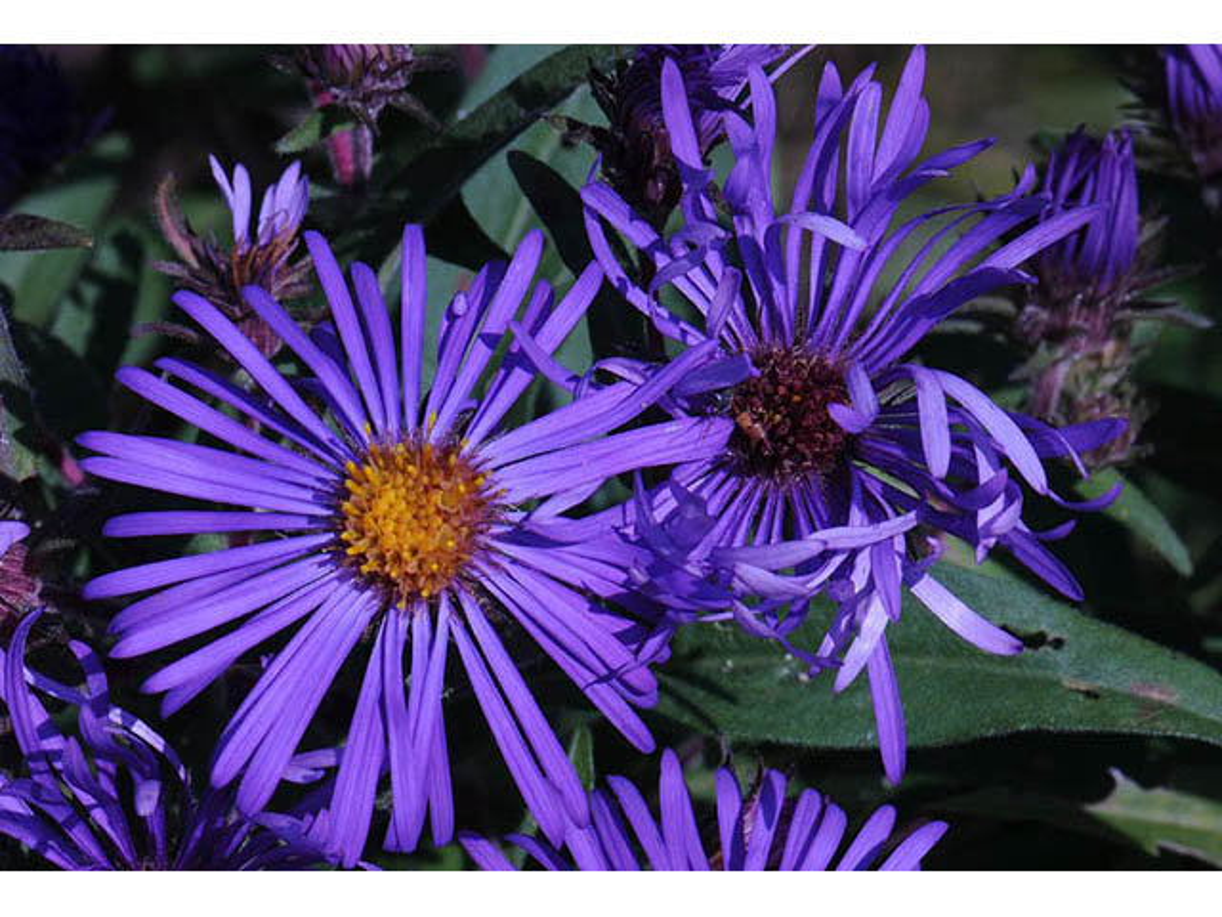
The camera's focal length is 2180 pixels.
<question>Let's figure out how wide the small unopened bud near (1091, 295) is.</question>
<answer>1.2 centimetres.</answer>
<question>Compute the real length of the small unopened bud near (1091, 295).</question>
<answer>2.1 centimetres.</answer>
